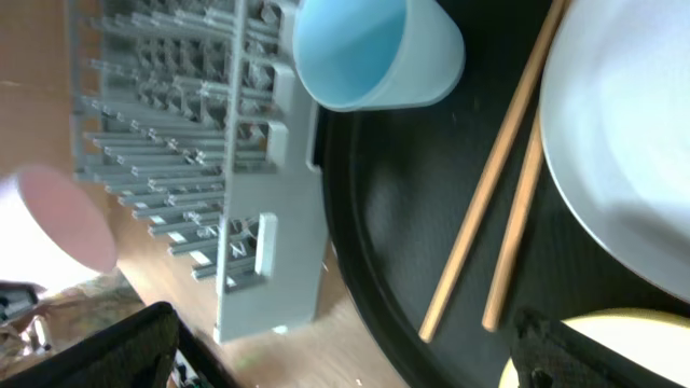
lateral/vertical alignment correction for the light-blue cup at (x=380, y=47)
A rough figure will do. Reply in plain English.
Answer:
The sideways and vertical offset from the gripper's axis to the light-blue cup at (x=380, y=47) is 22 mm right and 63 mm up.
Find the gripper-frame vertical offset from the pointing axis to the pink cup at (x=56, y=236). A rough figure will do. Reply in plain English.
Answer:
The up/down move of the end effector in its own frame that lines it up with the pink cup at (x=56, y=236) is 38 mm down.
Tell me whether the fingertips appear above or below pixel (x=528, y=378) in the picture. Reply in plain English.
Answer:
In the picture, the fingertips are above pixel (x=528, y=378).
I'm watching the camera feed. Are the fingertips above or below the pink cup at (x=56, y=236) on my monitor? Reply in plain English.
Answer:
In the image, the fingertips are below the pink cup at (x=56, y=236).
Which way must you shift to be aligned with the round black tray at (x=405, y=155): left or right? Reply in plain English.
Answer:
Horizontally, the round black tray at (x=405, y=155) is offset from the gripper to the right.
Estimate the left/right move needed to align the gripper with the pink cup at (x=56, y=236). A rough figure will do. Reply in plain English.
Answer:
The TCP must translate sideways to align with the pink cup at (x=56, y=236), by 170 mm left.
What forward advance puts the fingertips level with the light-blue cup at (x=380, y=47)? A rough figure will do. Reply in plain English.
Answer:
In the pointing direction, the distance still to close between the jaws and the light-blue cup at (x=380, y=47) is 160 mm.
